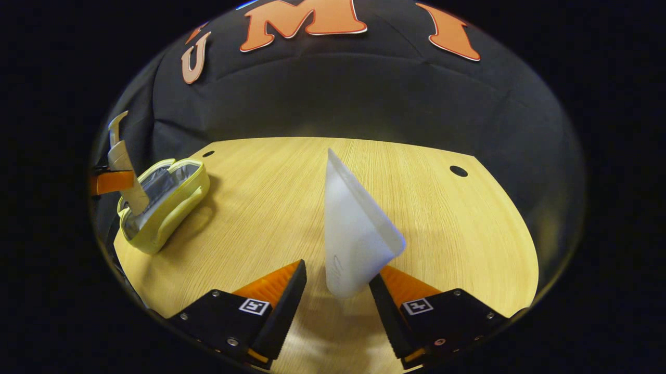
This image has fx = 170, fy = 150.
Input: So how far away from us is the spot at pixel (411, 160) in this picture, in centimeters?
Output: 39.8 centimeters, roughly.
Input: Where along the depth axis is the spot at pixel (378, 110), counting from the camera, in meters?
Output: The depth is 0.398 meters.
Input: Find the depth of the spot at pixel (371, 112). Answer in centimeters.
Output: 40.9 centimeters or so.
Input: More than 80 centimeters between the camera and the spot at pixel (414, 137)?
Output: nope
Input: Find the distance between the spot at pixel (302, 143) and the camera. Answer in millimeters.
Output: Roughly 497 millimeters.
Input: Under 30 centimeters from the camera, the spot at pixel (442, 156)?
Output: nope
